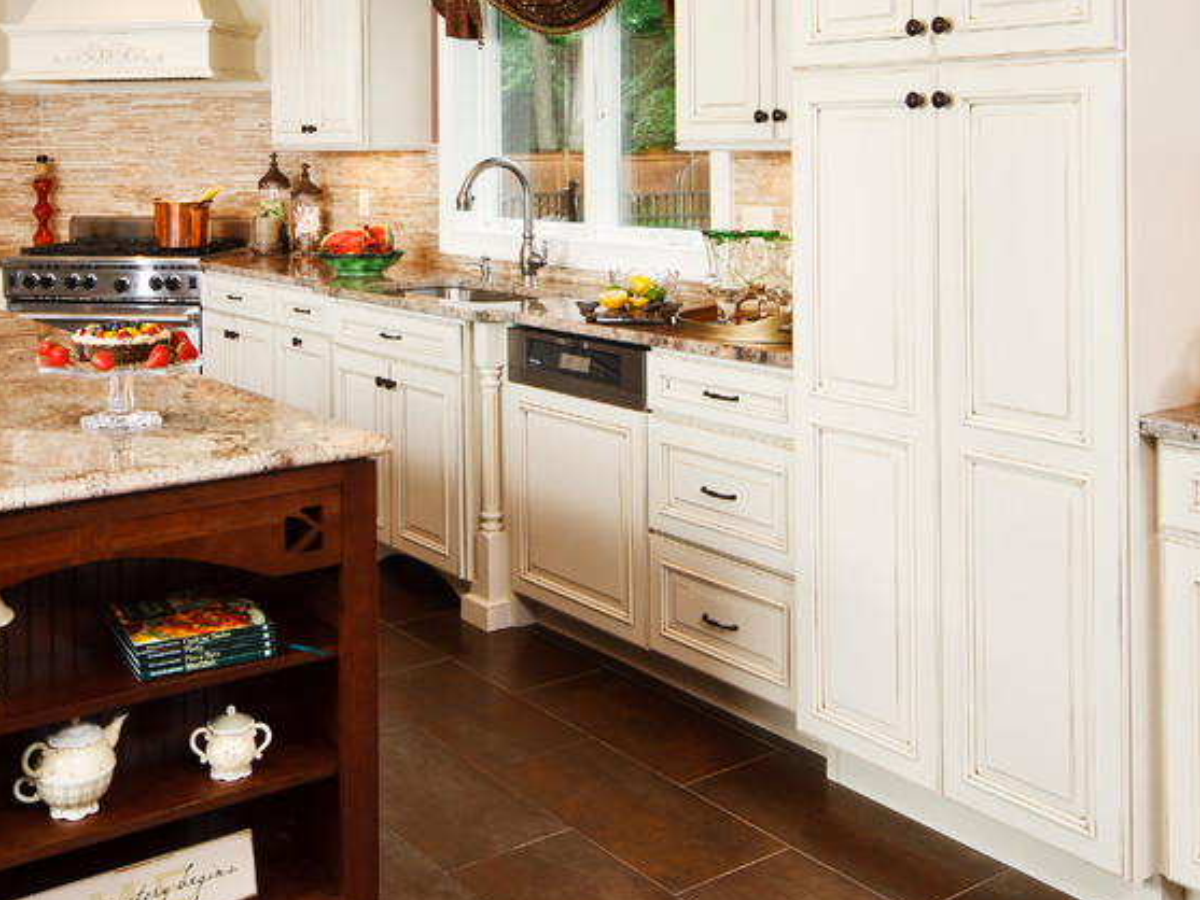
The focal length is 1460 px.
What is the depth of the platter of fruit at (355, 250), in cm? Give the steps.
Endpoints: (319, 259), (394, 242)
Physical size ≈ 27.3 cm
Apparent size = √((394 - 319)² + (259 - 242)²) = 77 px
Depth = focal length × physical size / apparent size = 1460 × 27.3 / 77 = 517.6 cm
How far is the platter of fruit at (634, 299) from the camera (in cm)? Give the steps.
Endpoints: (576, 305), (679, 305)
Physical size ≈ 28.7 cm
Apparent size = 679 - 576 = 103 px
Depth = focal length × physical size / apparent size = 1460 × 28.7 / 103 = 406.8 cm
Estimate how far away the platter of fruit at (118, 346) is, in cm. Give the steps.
Endpoints: (37, 353), (196, 344)
Physical size ≈ 31.5 cm
Apparent size = √((196 - 37)² + (353 - 344)²) = 159 px
Depth = focal length × physical size / apparent size = 1460 × 31.5 / 159 = 289.2 cm
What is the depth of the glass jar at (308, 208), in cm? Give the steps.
Endpoints: (309, 162), (308, 254)
Physical size ≈ 39.0 cm
Apparent size = √((309 - 308)² + (254 - 162)²) = 92 px
Depth = focal length × physical size / apparent size = 1460 × 39.0 / 92 = 618.9 cm
